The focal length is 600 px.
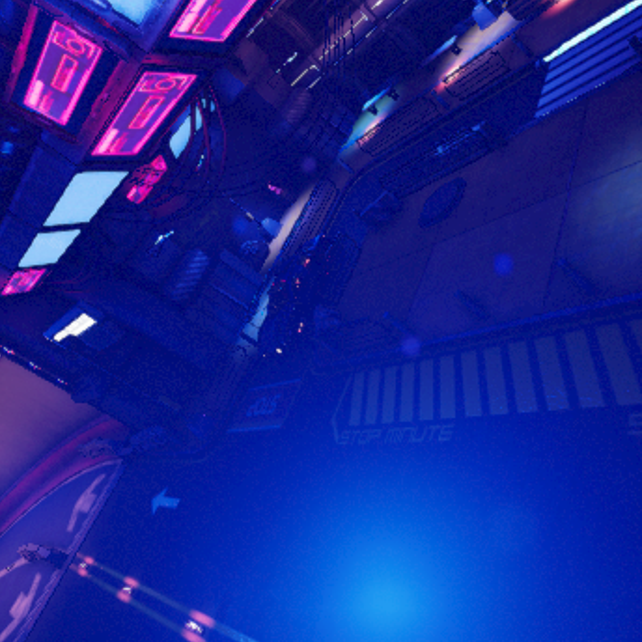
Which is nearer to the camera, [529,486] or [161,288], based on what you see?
[529,486]

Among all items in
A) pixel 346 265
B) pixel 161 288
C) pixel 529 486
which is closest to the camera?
pixel 529 486

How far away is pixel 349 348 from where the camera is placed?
63.1ft

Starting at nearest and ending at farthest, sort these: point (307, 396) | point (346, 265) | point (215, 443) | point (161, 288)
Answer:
point (307, 396)
point (346, 265)
point (215, 443)
point (161, 288)

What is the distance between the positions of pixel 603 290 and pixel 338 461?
27.0ft

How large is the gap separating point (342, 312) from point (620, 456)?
1228cm

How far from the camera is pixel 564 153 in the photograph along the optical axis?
1556 centimetres

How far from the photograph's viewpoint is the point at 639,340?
10.8 m

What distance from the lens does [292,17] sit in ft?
106

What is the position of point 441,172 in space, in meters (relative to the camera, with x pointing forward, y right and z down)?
(21.26, 4.47, -5.54)

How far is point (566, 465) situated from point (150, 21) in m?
10.0

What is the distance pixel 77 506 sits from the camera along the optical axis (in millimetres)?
34559

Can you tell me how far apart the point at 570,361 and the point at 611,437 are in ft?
6.54

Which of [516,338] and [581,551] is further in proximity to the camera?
[516,338]

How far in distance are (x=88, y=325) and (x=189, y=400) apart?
422 inches

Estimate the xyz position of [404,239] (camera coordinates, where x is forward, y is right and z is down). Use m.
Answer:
(20.57, 2.94, -2.93)

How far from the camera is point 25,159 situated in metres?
15.8

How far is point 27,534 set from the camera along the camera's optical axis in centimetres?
3993

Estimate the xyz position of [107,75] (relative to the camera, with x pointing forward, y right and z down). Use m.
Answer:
(10.13, -3.71, -4.32)

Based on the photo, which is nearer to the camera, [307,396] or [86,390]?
[307,396]

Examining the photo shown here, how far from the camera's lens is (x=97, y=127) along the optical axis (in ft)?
39.7

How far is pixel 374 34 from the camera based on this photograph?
30396 mm

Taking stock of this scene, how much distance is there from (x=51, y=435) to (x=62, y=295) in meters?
17.4
